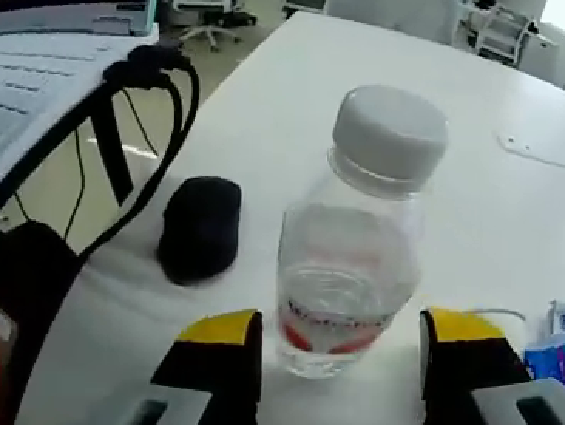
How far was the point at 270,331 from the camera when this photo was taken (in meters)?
0.213

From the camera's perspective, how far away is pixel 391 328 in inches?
8.57

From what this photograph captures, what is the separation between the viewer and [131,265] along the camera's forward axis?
9.38 inches

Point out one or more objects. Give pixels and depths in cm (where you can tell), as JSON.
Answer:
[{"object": "worktop", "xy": [456, 159], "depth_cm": 37.6}, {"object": "water bottle", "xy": [345, 251]}, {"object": "black mouse", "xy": [199, 229], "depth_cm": 23.4}]

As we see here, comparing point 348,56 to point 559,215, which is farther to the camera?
point 348,56

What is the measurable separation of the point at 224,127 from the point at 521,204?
0.376 metres

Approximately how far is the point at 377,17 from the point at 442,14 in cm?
23.1

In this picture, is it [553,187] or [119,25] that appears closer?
[119,25]

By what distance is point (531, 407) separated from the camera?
4.4 cm

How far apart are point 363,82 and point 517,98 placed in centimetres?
43.3

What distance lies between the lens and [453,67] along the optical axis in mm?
669

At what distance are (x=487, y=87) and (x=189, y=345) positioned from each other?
0.779 meters

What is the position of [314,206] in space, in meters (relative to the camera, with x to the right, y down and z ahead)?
(0.010, -0.002, 0.100)

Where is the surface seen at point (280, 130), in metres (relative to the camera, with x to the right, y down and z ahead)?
(-0.004, -0.097, 0.383)

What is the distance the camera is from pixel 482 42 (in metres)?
2.473

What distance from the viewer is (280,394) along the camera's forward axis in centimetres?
18.3

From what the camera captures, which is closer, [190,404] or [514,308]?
[190,404]

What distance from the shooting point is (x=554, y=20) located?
2.428 m
